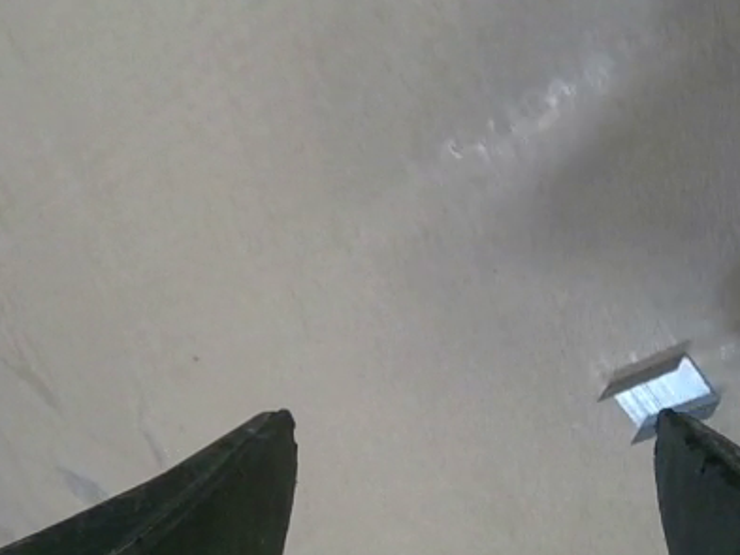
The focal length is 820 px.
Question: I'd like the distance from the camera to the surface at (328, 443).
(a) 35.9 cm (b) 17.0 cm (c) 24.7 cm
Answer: (c) 24.7 cm

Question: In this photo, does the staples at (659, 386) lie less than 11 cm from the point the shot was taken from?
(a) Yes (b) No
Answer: (b) No

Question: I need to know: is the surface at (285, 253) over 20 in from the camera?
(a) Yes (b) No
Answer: (b) No

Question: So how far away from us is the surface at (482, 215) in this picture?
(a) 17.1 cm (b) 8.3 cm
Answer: (a) 17.1 cm

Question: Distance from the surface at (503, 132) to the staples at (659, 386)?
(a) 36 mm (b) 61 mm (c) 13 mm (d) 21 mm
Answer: (b) 61 mm

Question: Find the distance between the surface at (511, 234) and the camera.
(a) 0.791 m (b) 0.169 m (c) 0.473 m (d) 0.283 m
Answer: (b) 0.169 m

